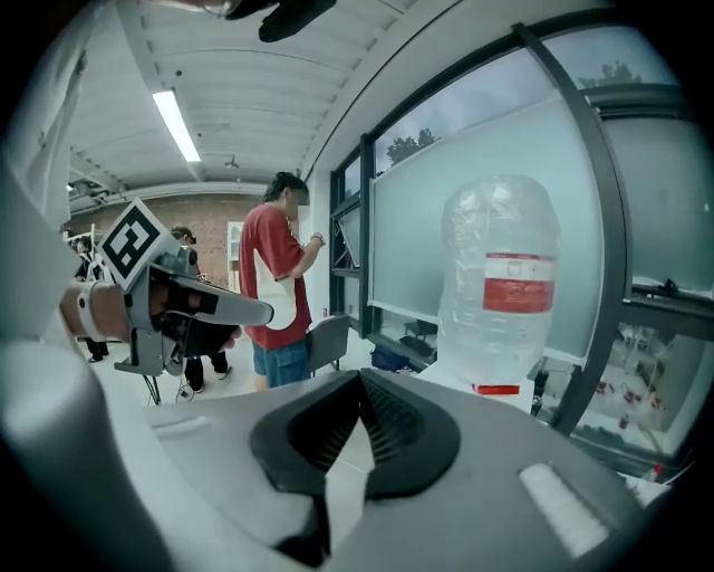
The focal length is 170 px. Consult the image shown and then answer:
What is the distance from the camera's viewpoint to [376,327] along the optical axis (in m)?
1.57

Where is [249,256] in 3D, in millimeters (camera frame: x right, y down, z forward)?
(-498, -136, 703)

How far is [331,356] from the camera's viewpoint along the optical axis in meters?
1.08

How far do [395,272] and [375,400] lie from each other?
46.00 inches

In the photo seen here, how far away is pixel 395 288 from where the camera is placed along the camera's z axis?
122.6 cm

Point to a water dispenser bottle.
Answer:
[503, 279]

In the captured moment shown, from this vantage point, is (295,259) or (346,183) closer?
(295,259)

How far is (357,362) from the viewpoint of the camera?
128.5 centimetres

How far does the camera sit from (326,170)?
172.2 cm

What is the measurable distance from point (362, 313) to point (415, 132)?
147.6 cm

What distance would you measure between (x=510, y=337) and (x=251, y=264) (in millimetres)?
928

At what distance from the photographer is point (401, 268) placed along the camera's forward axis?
1.16 m

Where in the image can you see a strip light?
(176,122)

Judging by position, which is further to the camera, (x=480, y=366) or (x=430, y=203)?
(x=430, y=203)

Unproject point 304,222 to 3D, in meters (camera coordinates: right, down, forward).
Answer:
(-0.693, -0.819, 2.080)

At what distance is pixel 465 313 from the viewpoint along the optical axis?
0.32 metres

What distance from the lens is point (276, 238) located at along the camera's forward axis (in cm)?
68.1

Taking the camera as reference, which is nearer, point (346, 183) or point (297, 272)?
point (297, 272)

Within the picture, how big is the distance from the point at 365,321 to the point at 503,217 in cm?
139.3
